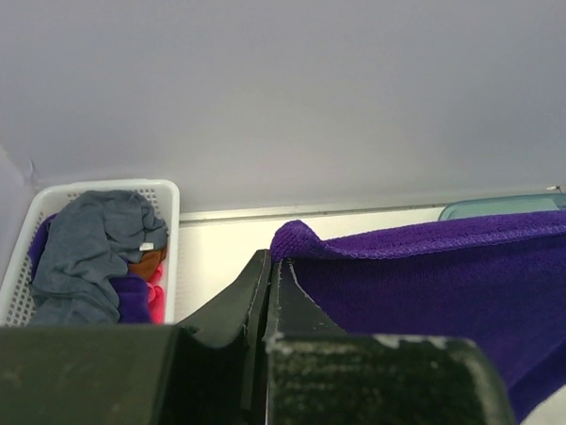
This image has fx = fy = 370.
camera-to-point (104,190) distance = 71 cm.
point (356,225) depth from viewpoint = 81 cm.
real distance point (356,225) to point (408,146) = 20 cm.
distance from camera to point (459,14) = 52 cm.
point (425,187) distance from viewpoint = 86 cm.
